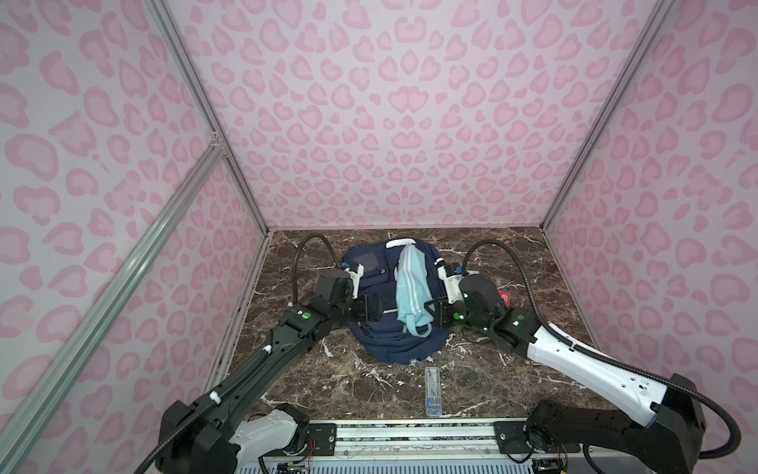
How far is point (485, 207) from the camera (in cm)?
120.5
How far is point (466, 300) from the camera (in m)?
0.59
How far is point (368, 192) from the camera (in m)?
1.14
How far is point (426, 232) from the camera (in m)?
1.22
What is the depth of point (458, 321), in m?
0.65
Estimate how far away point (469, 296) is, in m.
0.59
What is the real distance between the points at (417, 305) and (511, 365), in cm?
35.2
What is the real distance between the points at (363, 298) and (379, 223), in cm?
61.1
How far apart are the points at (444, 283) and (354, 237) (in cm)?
60.0
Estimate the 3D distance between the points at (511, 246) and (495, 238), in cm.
6.6
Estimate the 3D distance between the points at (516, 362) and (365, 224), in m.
0.76
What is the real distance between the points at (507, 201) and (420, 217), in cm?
35.2
